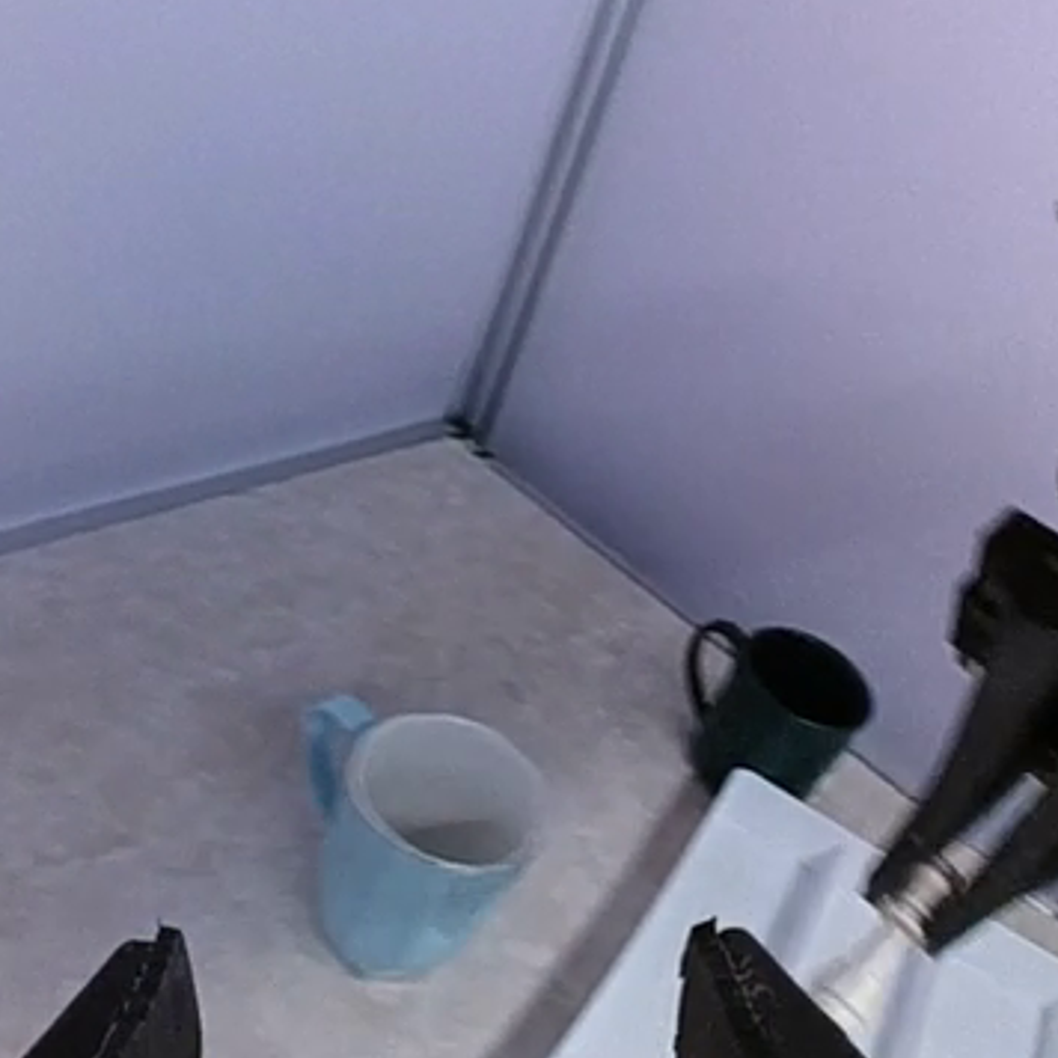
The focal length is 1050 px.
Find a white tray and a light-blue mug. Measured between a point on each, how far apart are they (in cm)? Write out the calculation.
White tray: at (985, 1035), depth ≈ 47.5 cm
Light-blue mug: at (429, 803), depth ≈ 44.4 cm
Difference in the image plane ≈ 36.1 cm
Depth difference = 47.5 - 44.4 = 3.1 cm
Straight-line distance = √(difference in the image plane² + depth difference²) = √(36.1² + 3.1²) = 36.2 cm
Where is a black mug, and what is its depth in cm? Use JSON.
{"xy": [792, 670], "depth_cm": 61.8}
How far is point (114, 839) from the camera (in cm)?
46.4
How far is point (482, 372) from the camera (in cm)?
92.0
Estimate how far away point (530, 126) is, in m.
0.788
